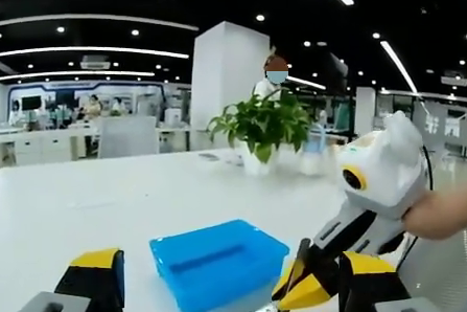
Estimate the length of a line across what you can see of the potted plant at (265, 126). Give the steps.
True size: about 29.3 cm
Edge pixels: (238, 146), (298, 102)
Size in pixels = sqrt((298 - 238)^2 + (146 - 102)^2) = 74 px
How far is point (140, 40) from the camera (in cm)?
397.9
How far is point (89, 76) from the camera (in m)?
4.36
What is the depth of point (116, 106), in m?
4.65
